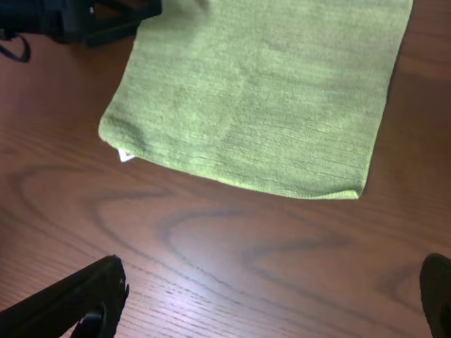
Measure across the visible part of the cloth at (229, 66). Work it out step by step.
Real size ≈ 30.1 cm
Endpoints: (134, 42), (382, 107)
Apparent size = √((382 − 134)² + (107 − 42)²) = 256 px
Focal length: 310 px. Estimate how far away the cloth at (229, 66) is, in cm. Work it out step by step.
Depth = focal length × real size ÷ apparent size = 310 × 30.1 ÷ 256 = 36.4 cm
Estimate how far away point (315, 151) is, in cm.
31.8
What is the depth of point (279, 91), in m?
0.335
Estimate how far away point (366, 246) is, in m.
0.298
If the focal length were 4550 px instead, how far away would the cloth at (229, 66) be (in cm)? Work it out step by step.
Depth = focal length × real size ÷ apparent size = 4550 × 30.1 ÷ 256 = 535.0 cm
